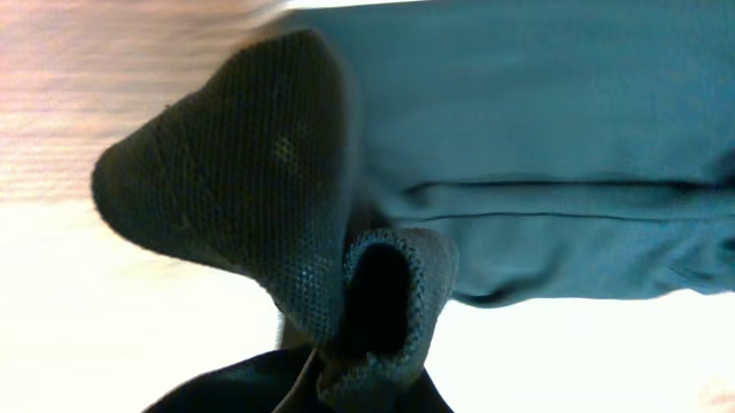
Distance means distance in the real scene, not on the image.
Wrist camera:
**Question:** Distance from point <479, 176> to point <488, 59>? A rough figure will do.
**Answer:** About 0.06m.

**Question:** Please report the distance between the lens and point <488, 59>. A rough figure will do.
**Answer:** About 0.17m.

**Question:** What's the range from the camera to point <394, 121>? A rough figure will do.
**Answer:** About 0.18m.

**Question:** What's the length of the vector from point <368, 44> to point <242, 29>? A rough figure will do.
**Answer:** About 0.06m.

